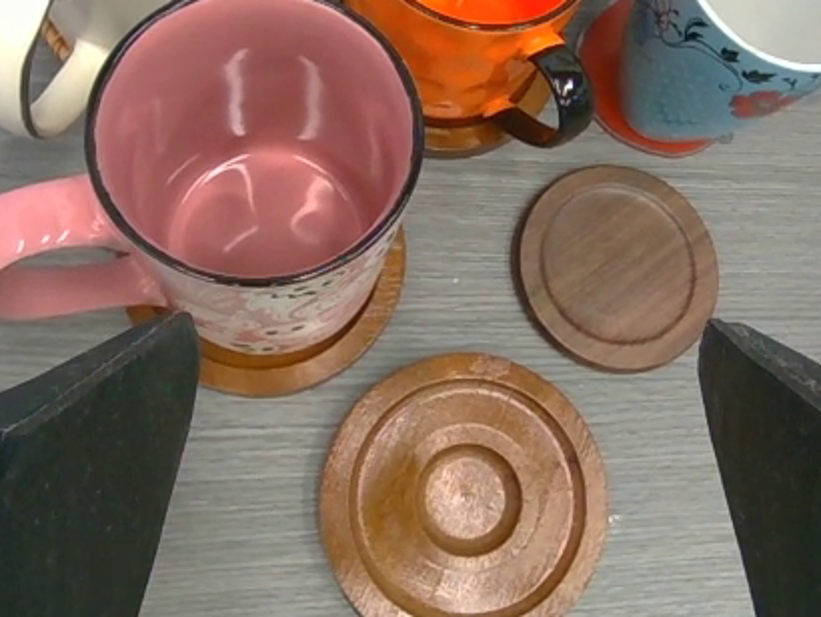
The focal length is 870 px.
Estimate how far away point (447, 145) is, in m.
0.361
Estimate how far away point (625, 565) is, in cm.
33.5
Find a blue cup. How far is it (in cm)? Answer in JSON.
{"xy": [771, 5], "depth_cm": 34.5}
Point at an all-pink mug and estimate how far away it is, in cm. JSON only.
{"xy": [241, 189], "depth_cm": 32.7}
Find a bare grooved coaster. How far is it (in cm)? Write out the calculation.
Position in the image: (465, 499)
Edge pixels: (319, 505), (605, 505)
Size in the image = 605 − 319 = 286 px
Actual size ≈ 10.8 cm
Distance from the camera = focal length × actual size ÷ size in the image = 870 × 10.8 ÷ 286 = 32.9 cm
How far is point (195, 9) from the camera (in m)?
0.233
